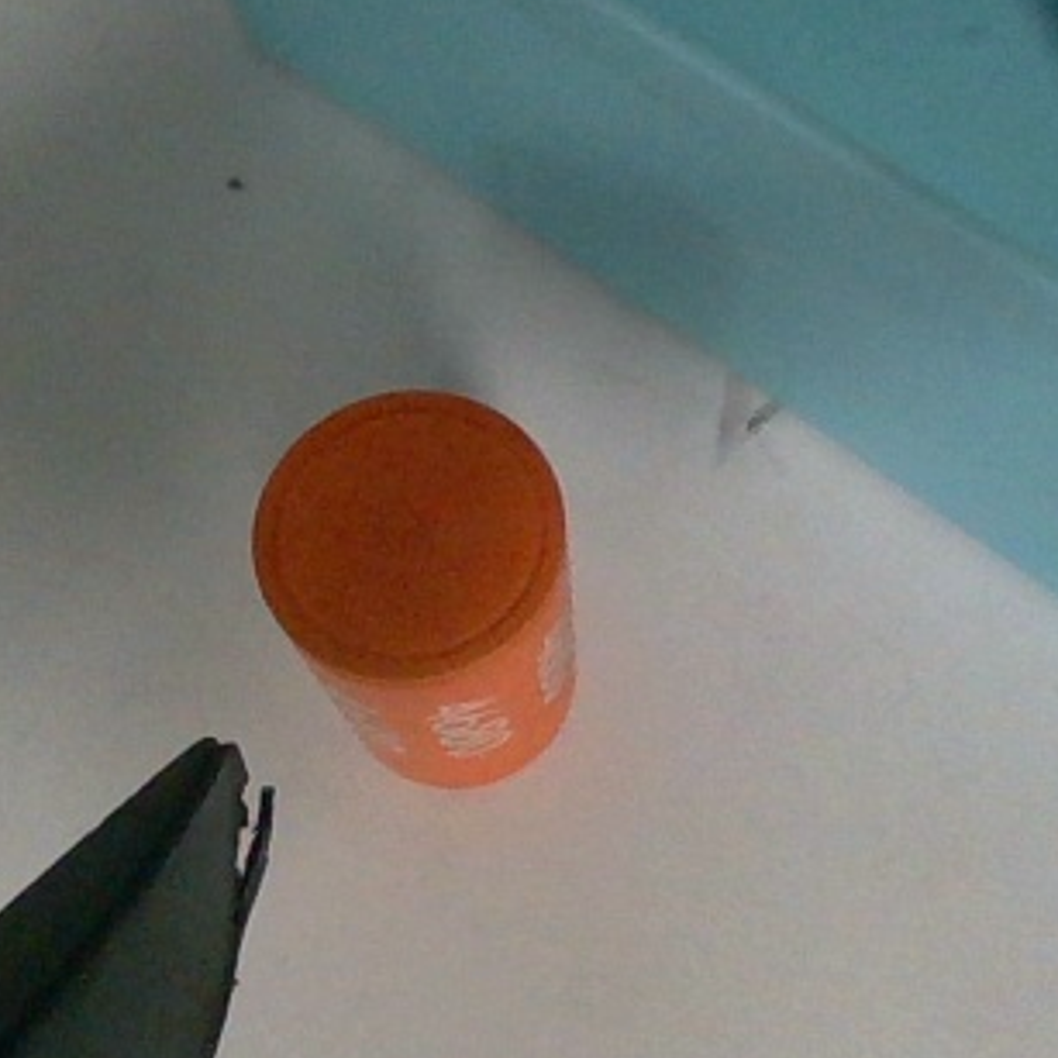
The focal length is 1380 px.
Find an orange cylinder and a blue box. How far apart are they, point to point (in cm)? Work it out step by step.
Orange cylinder: pixel (408, 532), depth ≈ 20.1 cm
Blue box: pixel (859, 170), depth ≈ 20.4 cm
Gap in the image plane ≈ 8.5 cm
Depth gap = 20.4 - 20.1 = 0.3 cm
Straight-line distance = √(gap in the image plane² + depth gap²) = √(8.5² + 0.3²) = 8.5 cm
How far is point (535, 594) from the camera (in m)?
0.197
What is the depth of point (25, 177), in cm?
32.4
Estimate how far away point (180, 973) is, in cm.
8.9
